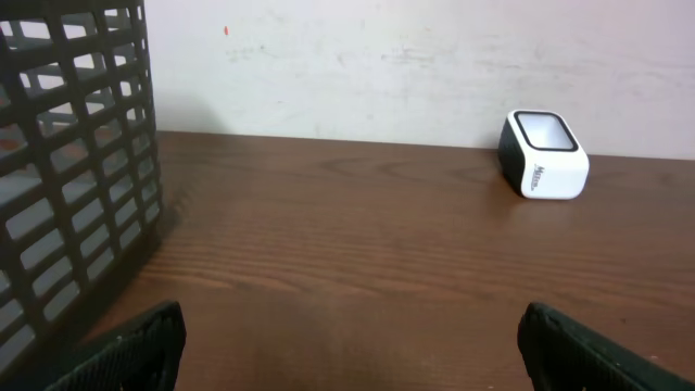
1. Keeping the scanner box near column 543, row 158 where it is, which way must the basket near column 75, row 163 be moved to reach it, right or left?
A: left B: right
B
2. Is the scanner box near column 543, row 158 at a smaller or larger distance from the camera than the basket near column 75, row 163? Choose closer or farther.
A: farther B: closer
A
